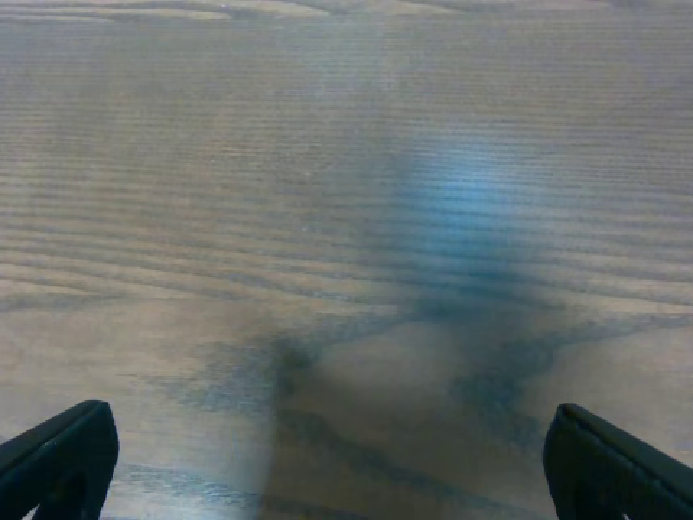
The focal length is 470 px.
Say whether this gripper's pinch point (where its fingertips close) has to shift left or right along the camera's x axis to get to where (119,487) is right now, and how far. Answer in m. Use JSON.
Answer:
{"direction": "left", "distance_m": 0.080}

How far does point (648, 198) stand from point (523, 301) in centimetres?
7.8

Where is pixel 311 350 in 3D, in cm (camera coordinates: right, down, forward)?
(-1.5, 3.7, 19.0)

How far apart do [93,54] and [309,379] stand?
0.234 m

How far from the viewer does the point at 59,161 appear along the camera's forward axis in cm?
23.8

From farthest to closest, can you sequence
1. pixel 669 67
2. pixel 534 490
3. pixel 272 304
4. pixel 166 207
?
pixel 669 67 > pixel 166 207 > pixel 272 304 > pixel 534 490

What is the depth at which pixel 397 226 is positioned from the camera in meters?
0.212

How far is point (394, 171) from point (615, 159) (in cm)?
10.3

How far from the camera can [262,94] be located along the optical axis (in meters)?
0.250

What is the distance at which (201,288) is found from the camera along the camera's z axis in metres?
0.203

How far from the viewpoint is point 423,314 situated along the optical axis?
19.5cm

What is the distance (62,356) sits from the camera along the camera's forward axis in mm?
192

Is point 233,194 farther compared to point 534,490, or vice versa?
point 233,194

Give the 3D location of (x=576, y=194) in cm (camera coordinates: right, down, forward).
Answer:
(10.4, -3.0, 21.6)

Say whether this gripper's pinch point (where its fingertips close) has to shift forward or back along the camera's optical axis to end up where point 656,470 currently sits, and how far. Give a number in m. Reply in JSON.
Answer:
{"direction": "back", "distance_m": 0.028}

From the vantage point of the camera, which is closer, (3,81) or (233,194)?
(233,194)

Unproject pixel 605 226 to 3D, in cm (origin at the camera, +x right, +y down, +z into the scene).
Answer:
(11.3, -1.5, 20.8)

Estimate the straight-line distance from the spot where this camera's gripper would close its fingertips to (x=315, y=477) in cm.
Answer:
8.7

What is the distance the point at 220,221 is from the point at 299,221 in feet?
0.123

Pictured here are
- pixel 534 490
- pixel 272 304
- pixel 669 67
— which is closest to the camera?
pixel 534 490

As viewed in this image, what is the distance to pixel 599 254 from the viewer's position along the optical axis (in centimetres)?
20.3

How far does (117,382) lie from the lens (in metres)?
0.187

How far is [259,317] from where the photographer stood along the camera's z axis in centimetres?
19.7

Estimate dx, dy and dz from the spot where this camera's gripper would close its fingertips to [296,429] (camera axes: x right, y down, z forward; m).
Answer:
(-0.014, 0.030, 0.082)

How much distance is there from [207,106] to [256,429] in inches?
6.64

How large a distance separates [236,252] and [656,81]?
0.741 feet

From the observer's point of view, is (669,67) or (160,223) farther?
(669,67)
